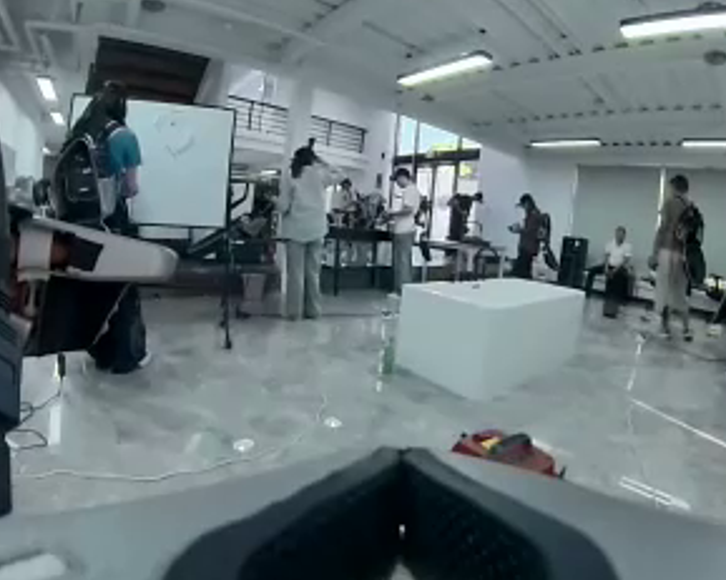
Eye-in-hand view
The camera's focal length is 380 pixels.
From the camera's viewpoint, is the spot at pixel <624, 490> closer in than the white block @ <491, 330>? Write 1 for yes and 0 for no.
1
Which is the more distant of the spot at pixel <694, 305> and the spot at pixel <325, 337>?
spot at pixel <694, 305>
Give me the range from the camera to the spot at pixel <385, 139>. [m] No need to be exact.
5.6
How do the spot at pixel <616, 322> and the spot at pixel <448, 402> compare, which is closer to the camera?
spot at pixel <448, 402>
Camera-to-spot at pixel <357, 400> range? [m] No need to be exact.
2.1
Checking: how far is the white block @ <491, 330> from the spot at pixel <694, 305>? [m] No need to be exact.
5.8
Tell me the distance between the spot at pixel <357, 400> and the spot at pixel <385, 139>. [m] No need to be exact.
4.6
